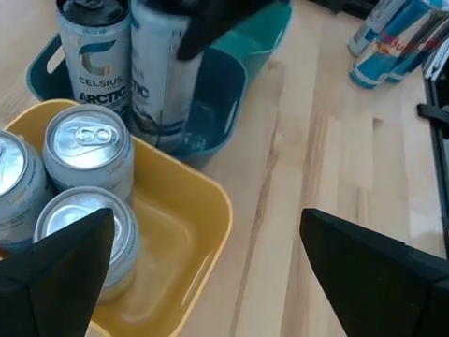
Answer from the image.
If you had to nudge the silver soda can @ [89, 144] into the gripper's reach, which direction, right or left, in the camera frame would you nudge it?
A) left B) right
B
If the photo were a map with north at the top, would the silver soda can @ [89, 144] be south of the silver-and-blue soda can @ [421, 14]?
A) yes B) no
A
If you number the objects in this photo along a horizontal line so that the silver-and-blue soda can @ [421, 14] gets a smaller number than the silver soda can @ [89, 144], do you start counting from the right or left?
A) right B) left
A
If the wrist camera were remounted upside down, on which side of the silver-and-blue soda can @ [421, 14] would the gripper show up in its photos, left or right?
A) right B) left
A
